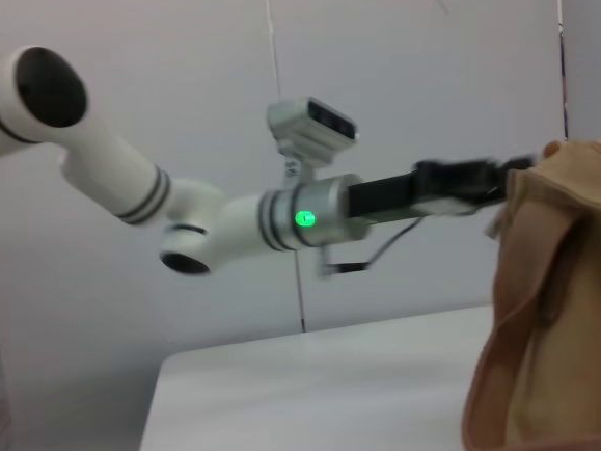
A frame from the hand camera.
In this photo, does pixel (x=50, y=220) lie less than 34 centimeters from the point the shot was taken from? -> no
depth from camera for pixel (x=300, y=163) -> 60.0 centimeters
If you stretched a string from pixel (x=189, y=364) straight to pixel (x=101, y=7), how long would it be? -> 46.7 centimeters
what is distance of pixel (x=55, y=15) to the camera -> 81.2 centimeters
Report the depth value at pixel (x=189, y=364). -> 79.1 centimeters
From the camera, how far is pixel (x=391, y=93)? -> 88.7 centimeters
